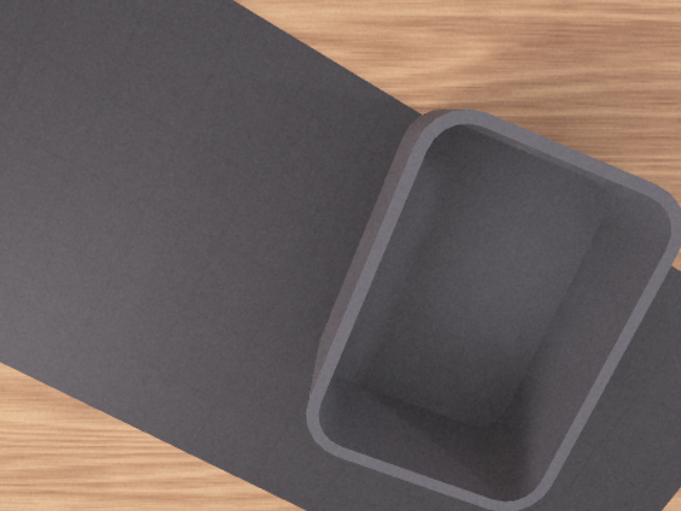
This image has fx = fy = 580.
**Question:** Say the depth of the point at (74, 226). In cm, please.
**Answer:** 34.2 cm

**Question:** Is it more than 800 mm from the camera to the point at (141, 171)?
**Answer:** no

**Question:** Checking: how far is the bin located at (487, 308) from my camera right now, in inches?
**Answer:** 13.4 in

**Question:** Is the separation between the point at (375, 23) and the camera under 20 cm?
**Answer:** no

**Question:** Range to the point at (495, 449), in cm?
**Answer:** 33.4 cm

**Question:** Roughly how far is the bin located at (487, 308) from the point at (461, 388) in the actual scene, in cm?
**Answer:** 5.3 cm

